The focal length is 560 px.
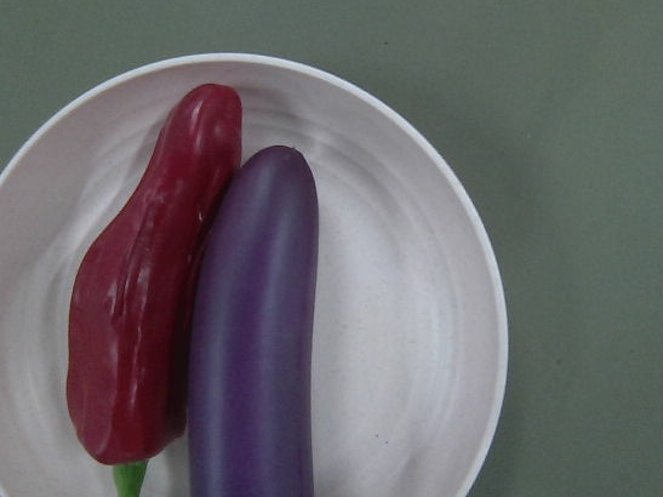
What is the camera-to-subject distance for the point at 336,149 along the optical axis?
21.1 centimetres

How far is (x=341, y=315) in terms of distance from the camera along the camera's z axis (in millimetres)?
213

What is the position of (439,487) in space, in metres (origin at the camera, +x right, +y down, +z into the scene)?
(0.037, 0.081, 0.190)

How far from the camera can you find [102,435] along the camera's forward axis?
0.187m

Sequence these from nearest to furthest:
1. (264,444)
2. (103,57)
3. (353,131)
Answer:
1. (264,444)
2. (353,131)
3. (103,57)

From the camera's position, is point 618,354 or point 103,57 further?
point 103,57

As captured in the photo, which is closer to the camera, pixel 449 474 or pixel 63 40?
pixel 449 474

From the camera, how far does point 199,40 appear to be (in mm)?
228

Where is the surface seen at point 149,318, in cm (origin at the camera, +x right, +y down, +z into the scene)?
(-6.0, 2.3, 18.6)

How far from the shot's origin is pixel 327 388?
0.213 meters

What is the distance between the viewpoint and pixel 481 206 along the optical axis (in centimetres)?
21.2

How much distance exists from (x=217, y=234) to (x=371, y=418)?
0.090 metres

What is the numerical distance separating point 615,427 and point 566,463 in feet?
0.072

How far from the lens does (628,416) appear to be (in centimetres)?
20.4

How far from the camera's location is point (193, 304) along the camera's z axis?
0.650 feet

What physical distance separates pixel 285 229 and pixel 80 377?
0.086 meters

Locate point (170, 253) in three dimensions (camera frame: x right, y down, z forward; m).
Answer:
(-0.054, 0.002, 0.189)

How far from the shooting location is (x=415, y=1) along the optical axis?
0.712ft

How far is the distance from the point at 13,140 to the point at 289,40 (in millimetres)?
124

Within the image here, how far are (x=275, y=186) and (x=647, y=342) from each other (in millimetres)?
145

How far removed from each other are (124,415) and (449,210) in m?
0.128

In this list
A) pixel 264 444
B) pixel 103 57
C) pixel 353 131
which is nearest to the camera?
pixel 264 444

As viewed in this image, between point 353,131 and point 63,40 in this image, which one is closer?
point 353,131
